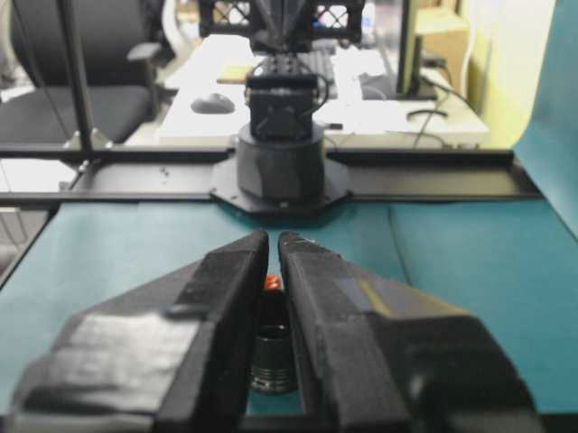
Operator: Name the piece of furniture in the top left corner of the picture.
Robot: It is a dark office chair.
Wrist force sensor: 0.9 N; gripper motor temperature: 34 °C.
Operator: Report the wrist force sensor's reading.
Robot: 0.9 N
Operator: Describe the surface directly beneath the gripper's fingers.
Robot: It is a flat teal or blue-green work surface.
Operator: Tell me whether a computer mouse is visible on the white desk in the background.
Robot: Yes, there is a computer mouse on the white desk.
Operator: Is it the case that the point near (272, 356) is closer to the camera than the black frame rail near (425, 171)? Yes or no?
Robot: yes
Operator: How far off is the spot at (144, 63) from whoever took this picture? Roughly is fine.
Robot: roughly 2005 millimetres
